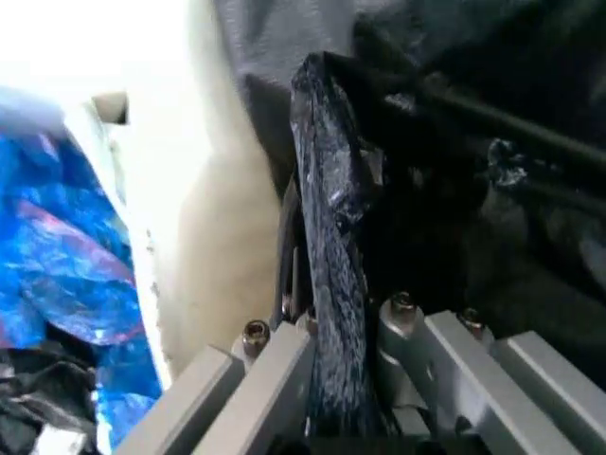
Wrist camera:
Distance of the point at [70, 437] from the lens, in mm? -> 590
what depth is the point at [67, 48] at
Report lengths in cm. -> 45.1
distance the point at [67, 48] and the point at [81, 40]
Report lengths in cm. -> 2.5
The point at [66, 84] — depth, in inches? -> 20.0
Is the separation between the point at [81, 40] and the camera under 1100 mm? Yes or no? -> yes
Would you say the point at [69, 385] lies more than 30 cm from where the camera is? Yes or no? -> yes
